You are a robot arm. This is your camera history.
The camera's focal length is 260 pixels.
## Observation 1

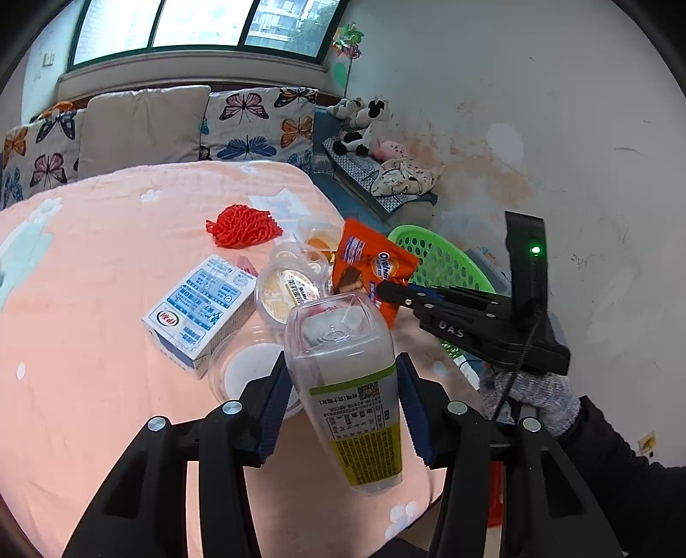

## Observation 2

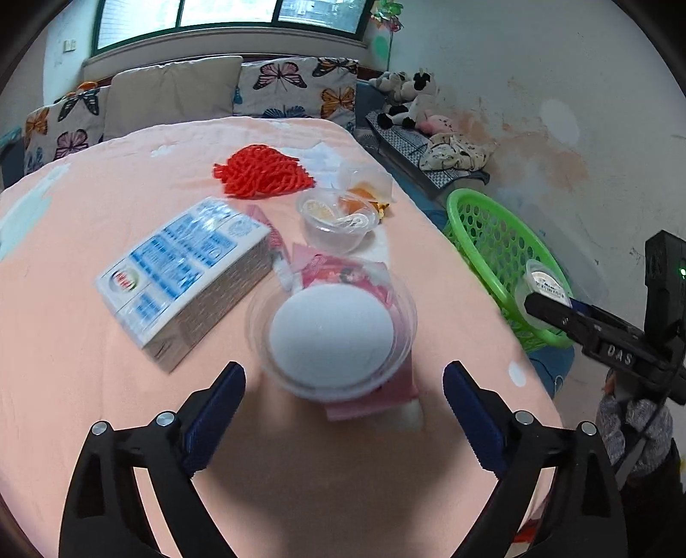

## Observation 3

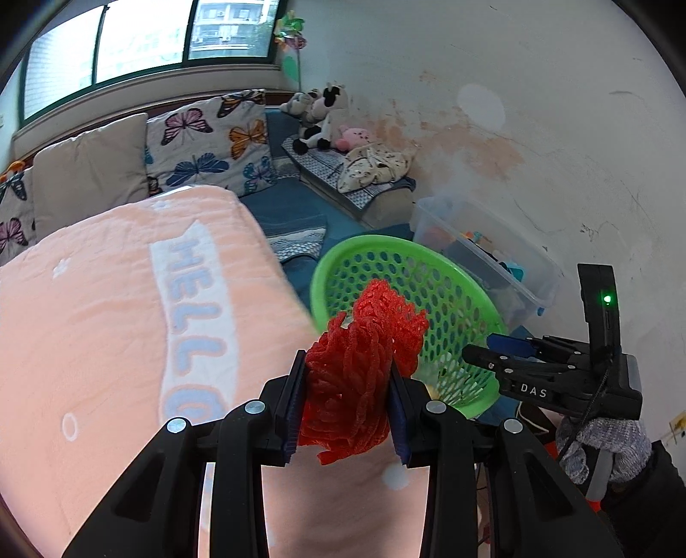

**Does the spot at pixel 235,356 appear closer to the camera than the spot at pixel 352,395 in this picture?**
no

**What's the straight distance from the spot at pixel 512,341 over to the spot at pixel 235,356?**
about 11 inches

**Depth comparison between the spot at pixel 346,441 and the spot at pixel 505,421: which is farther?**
the spot at pixel 346,441

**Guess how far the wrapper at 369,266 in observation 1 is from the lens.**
about 10 inches

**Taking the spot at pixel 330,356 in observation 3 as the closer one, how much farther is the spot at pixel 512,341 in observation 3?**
about 5 inches

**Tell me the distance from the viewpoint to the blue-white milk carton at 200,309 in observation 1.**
about 8 inches

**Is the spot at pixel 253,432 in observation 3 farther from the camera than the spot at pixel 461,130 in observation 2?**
no

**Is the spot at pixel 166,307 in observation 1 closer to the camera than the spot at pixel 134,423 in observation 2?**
no

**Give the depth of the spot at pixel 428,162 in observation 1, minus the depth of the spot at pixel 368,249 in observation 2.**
35 inches

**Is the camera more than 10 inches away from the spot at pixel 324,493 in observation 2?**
no

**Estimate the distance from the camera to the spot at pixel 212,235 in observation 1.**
about 13 inches

